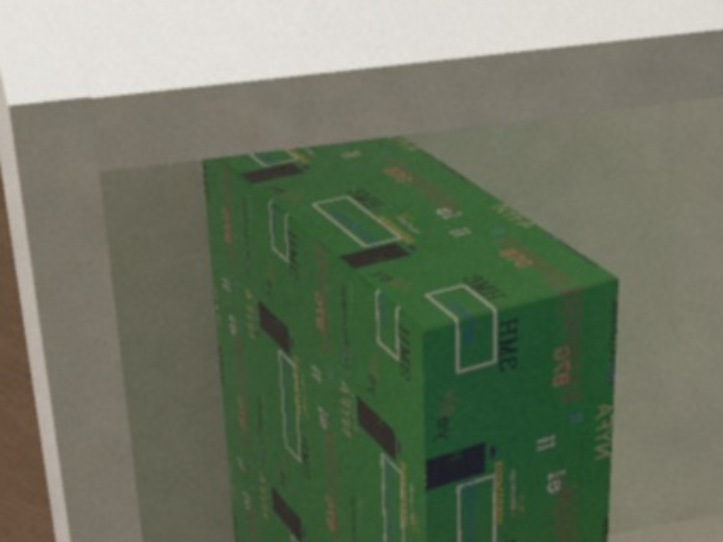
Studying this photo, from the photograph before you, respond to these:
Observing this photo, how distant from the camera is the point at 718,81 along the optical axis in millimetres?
375

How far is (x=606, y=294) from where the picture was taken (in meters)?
0.440

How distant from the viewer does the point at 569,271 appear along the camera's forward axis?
444 millimetres

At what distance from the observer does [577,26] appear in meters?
0.374

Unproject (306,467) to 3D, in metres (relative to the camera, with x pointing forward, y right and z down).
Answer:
(0.519, -0.018, 0.063)

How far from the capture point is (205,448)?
63.2 cm

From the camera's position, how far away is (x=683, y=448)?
694mm

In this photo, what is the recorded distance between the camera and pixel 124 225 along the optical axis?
58.5 centimetres

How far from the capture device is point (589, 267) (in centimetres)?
44.5

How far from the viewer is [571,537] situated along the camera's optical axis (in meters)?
0.470
